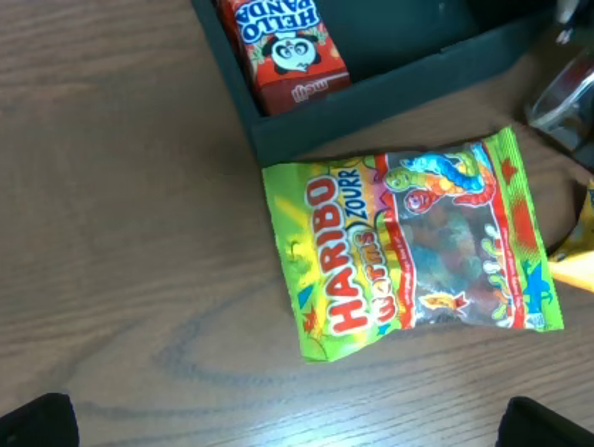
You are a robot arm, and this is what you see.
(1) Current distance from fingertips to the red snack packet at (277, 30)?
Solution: 268mm in a straight line.
